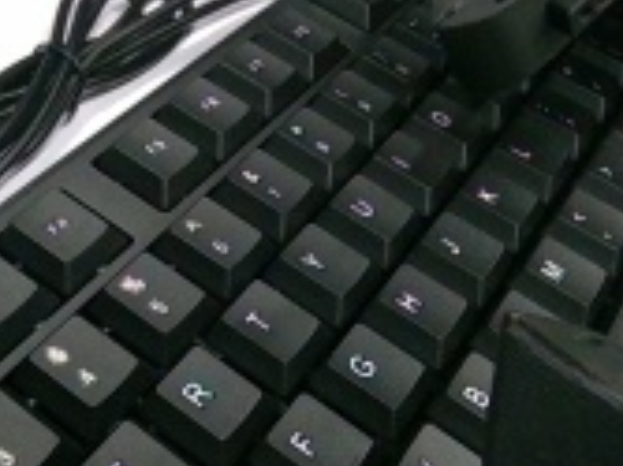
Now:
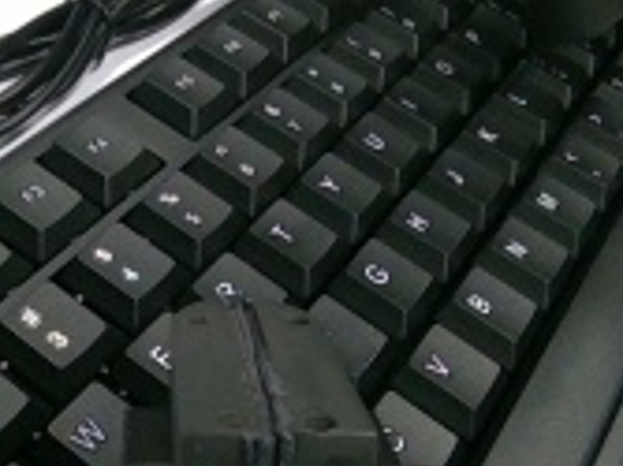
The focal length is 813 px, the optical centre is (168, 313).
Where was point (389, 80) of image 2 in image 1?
[380, 135]
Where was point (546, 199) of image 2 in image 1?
[551, 268]
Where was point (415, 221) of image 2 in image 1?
[406, 300]
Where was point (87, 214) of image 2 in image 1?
[44, 304]
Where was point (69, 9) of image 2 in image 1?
[36, 61]
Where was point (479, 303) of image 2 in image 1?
[476, 396]
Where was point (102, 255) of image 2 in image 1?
[56, 355]
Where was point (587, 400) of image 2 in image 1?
out of view
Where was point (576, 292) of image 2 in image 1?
hidden
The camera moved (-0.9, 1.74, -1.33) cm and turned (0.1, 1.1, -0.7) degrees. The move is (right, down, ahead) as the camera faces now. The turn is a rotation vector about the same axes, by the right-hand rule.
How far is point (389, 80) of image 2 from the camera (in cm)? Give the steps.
Same point in image 1: (380, 135)
Lens distortion: small
Without the rotation = (380, 135) rotated by (-0.1, -1.1, 0.7) degrees = (365, 140)
Disparity in y = 140 - 80 = 60 px
Pixels from centre = 140 - 313 = -173 px
Depth = (focal length × move down - pixels from centre × move ahead) / disparity = (813 × 1.74 - (-173) × (-1.33)) / 60 = (1414.62 - 230.09) / 60 = 1184.53 / 60 = 19.7 cm
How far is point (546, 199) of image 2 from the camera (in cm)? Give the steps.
Same point in image 1: (551, 268)
Lens distortion: small
Without the rotation = (551, 268) rotated by (-0.1, -1.1, 0.7) degrees = (533, 274)
Disparity in y = 274 - 199 = 75 px
Pixels from centre = 274 - 313 = -39 px
Depth = (focal length × move down - pixels from centre × move ahead) / disparity = (813 × 1.74 - (-39) × (-1.33)) / 75 = (1414.62 - 51.87) / 75 = 1362.75 / 75 = 18.2 cm
